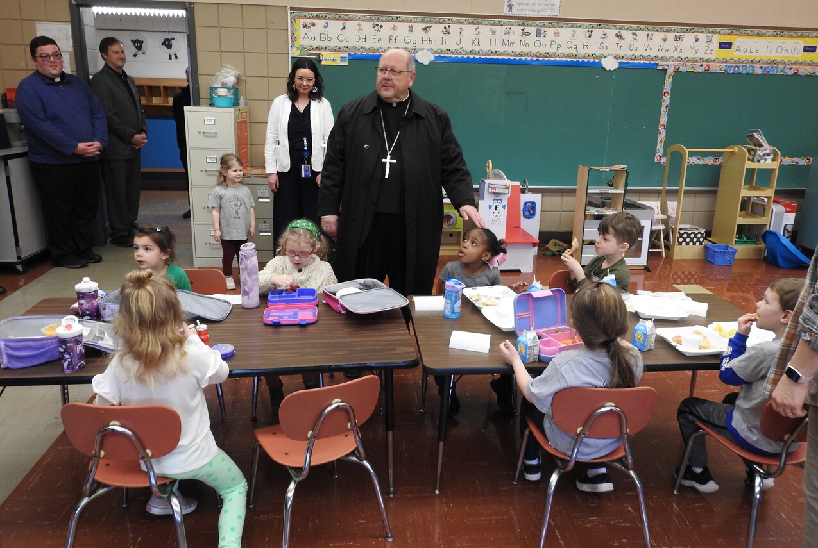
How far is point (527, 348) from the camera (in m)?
2.22
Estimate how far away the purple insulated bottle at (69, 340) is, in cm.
204.7
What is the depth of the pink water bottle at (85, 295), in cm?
239.3
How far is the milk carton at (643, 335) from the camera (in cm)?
235.0
